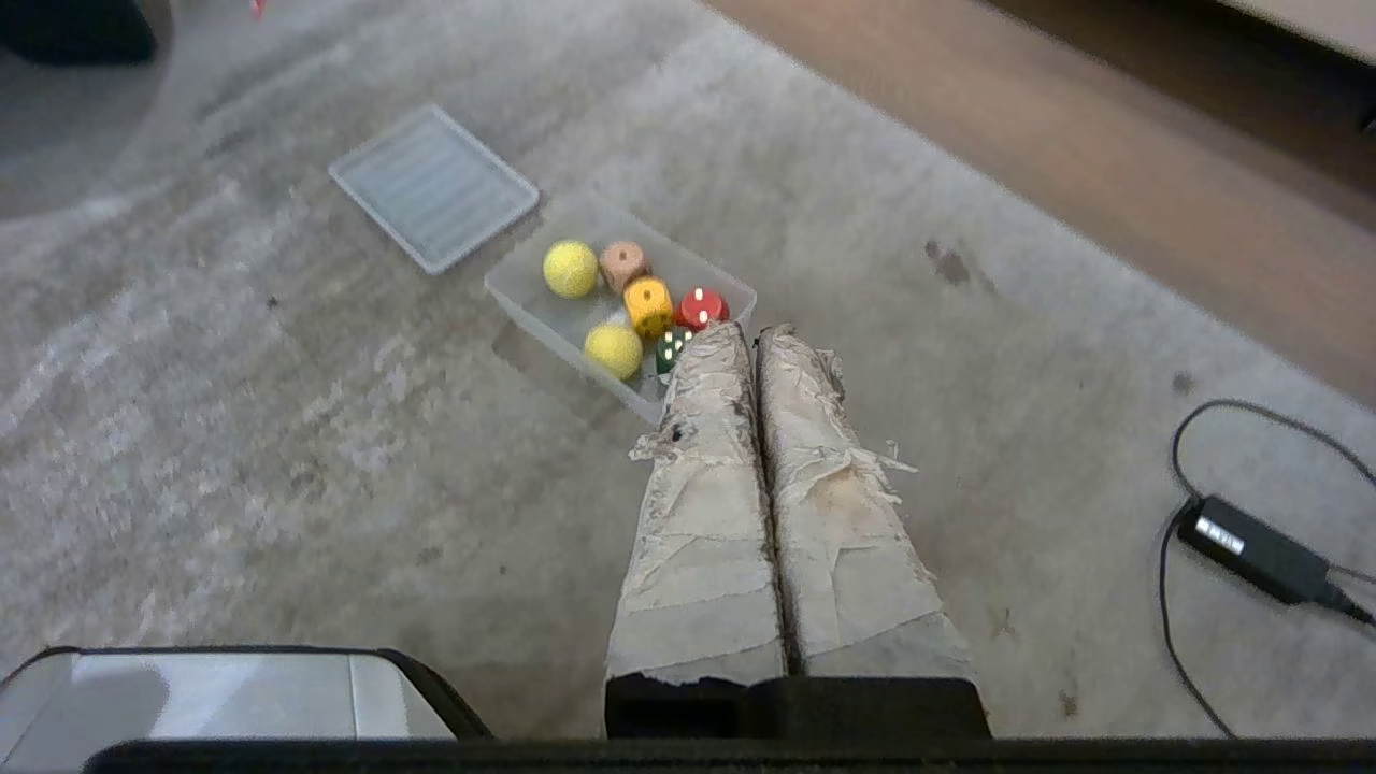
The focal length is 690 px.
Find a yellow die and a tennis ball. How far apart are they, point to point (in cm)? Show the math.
Yellow die: at (647, 291), depth ≈ 77.9 cm
Tennis ball: at (571, 259), depth ≈ 79.9 cm
Offset in the image plane ≈ 9.8 cm
Depth offset = 79.9 − 77.9 = 2.0 cm
Straight-line distance = √(offset in the image plane² + depth offset²) = √(9.8² + 2.0²) = 10.0 cm
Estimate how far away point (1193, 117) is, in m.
0.95
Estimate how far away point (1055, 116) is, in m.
0.96
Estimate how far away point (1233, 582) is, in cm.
66.4
